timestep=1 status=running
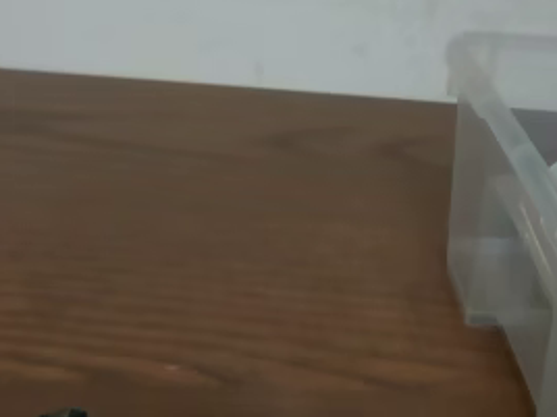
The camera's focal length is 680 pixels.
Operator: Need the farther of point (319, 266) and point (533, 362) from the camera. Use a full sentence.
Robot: For point (319, 266) versus point (533, 362), the deeper object is point (319, 266).
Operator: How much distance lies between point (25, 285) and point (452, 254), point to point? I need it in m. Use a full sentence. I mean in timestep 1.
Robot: The 3D distance between point (25, 285) and point (452, 254) comes to 0.236 m.
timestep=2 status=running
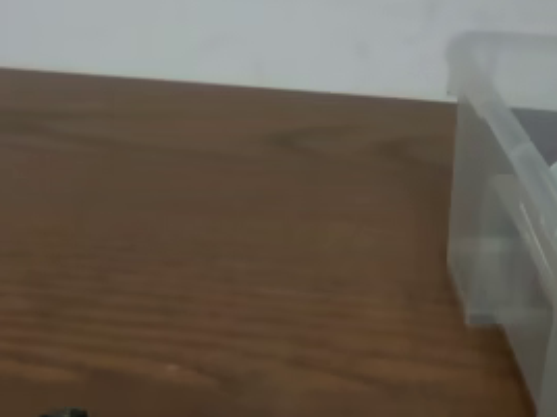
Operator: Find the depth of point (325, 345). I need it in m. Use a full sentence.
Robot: From where the picture was taken, point (325, 345) is about 0.345 m away.
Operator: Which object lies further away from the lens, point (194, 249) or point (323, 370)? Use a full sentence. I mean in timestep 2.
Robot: When point (194, 249) and point (323, 370) are compared by camera distance, the farther is point (194, 249).
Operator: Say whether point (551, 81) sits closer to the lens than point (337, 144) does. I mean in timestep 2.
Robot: Yes.
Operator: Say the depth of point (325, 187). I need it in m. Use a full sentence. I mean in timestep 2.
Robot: From the look of it, point (325, 187) is 0.477 m from the camera.
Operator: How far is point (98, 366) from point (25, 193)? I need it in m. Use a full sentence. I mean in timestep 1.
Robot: The segment joining point (98, 366) and point (25, 193) has a length of 0.169 m.
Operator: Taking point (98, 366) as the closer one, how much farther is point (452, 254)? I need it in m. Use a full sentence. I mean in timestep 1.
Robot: From the camera, point (452, 254) is more distant than point (98, 366) by 0.063 m.
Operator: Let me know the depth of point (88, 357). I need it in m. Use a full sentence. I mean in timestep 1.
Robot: From where the picture was taken, point (88, 357) is about 0.340 m away.
